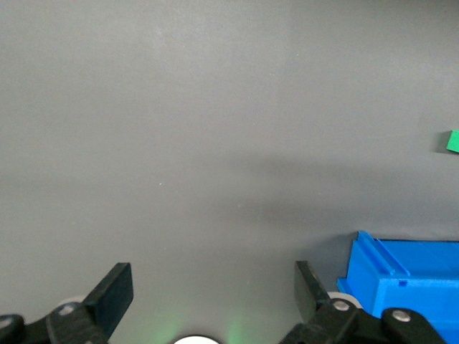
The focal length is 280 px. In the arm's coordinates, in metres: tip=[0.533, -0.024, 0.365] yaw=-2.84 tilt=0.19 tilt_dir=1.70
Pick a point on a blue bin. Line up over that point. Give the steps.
Blue bin: pixel (413, 275)
Spot straight below the gripper: (232, 154)
Error right in the image: about 0.287 m
Error up in the image: about -0.175 m
Image right, in the arm's axes = (cos(yaw), sin(yaw)) = (cos(-2.84), sin(-2.84)) = (-0.955, -0.297)
Image up, in the arm's axes = (-sin(yaw), cos(yaw)) = (0.297, -0.955)
Move = error right * image right + error up * image up = 0.287 * (-0.955, -0.297) + (-0.175) * (0.297, -0.955) = (-0.326, 0.082) m
New position = tip + move = (0.533, -0.024) + (-0.326, 0.082) = (0.207, 0.058) m
Distance to move = sqrt((-0.326)^2 + 0.082^2) = 0.336 m
Lined up already (within 0.02 m)? 0.336 >= 0.02, so no
